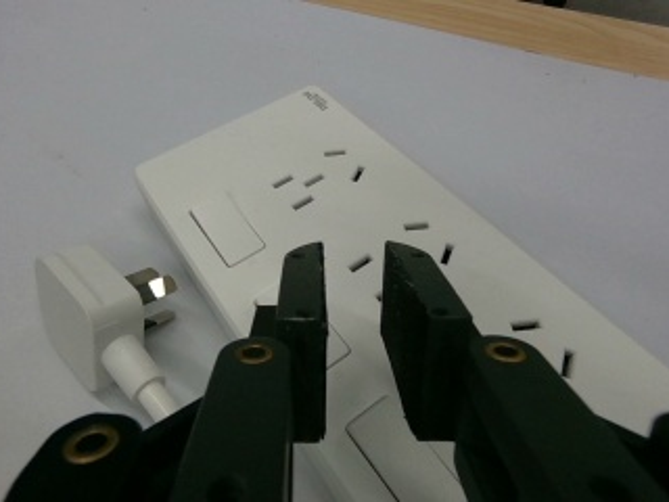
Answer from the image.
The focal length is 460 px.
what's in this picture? A black two-jaw gripper is held over a white power strip with switches, with a white plug lying next to it on a pale surface.
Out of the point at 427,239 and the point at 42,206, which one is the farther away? the point at 42,206
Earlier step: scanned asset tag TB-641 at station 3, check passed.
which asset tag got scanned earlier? TB-641
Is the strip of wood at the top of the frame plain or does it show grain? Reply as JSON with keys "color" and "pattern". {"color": "light brown", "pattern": "wood grain"}
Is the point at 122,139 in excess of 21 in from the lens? no
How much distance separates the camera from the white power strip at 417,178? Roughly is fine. ~6 in
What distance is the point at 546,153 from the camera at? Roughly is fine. ~8 in
